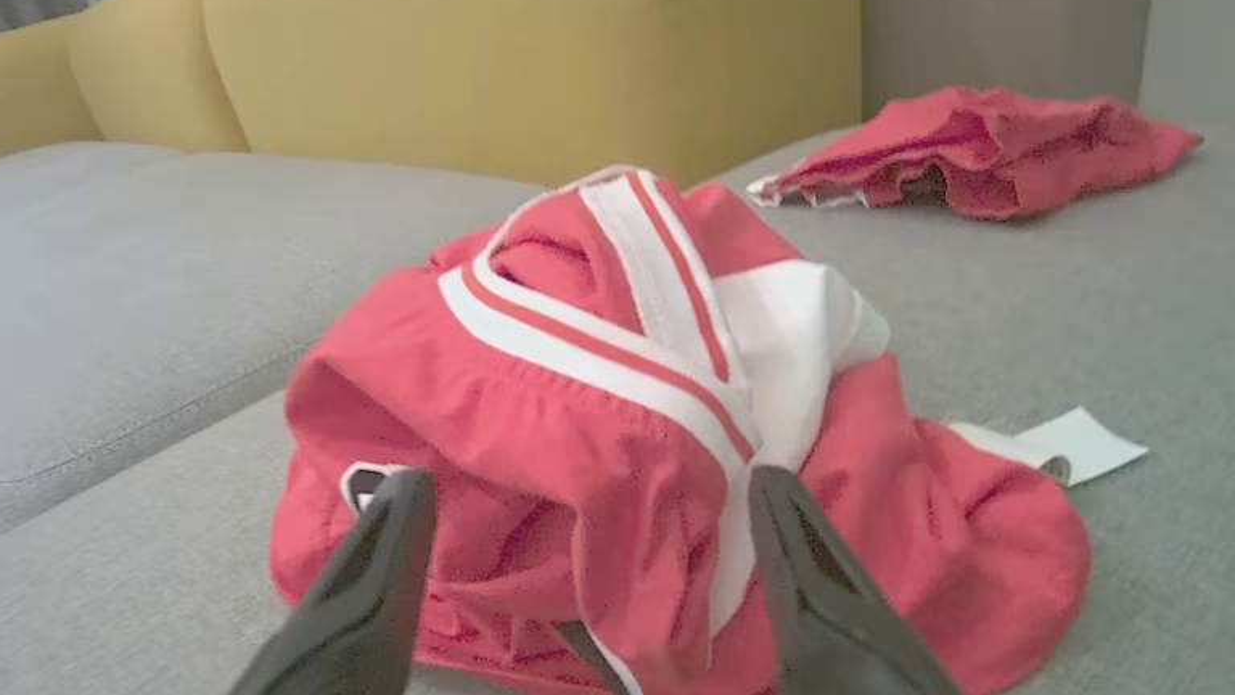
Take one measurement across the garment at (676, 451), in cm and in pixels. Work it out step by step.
Real size ≈ 18.9 cm
Opposite edges: (298, 373), (1085, 537)
Apparent size = √((1085 − 298)² + (537 − 373)²) = 804 px
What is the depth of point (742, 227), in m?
0.266
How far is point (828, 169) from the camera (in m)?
0.419
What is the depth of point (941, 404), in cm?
26.5
